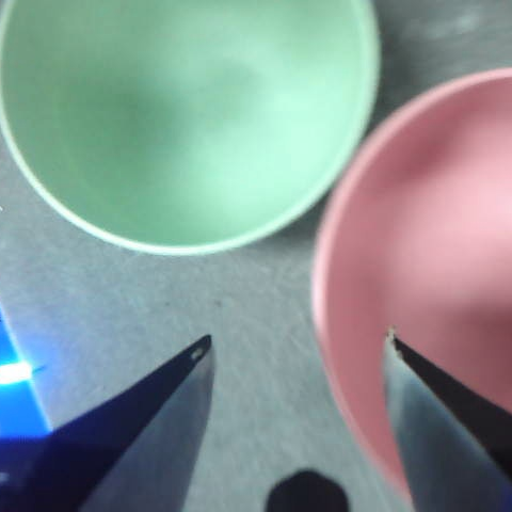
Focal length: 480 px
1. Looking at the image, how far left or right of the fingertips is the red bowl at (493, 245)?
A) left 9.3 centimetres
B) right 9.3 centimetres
B
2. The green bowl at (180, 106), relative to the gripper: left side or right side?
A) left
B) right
A
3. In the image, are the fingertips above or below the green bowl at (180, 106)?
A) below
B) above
A
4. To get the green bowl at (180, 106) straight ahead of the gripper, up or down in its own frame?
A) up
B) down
A
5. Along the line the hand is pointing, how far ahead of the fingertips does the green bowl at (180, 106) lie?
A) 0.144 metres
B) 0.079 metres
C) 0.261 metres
A
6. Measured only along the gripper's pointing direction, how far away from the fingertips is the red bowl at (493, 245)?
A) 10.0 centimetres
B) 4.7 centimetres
A
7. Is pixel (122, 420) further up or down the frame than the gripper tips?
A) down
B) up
A
